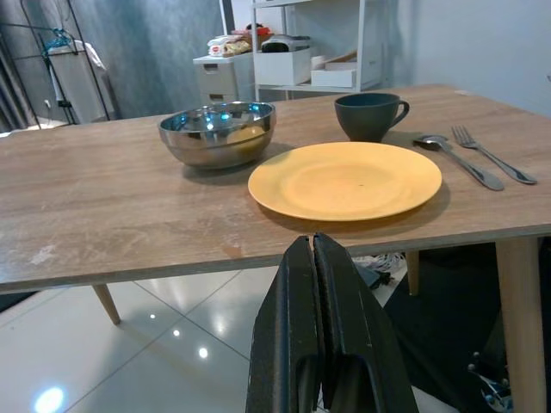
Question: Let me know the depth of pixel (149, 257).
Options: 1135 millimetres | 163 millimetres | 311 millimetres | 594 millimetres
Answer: 311 millimetres

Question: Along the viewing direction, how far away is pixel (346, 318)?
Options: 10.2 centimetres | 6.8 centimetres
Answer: 6.8 centimetres

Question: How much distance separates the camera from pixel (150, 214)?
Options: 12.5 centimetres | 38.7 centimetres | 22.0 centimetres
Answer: 38.7 centimetres

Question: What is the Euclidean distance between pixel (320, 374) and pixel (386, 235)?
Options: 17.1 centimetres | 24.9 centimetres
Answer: 24.9 centimetres

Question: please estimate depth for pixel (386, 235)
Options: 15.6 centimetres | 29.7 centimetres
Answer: 29.7 centimetres

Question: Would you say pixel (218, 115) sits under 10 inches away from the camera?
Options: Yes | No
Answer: No

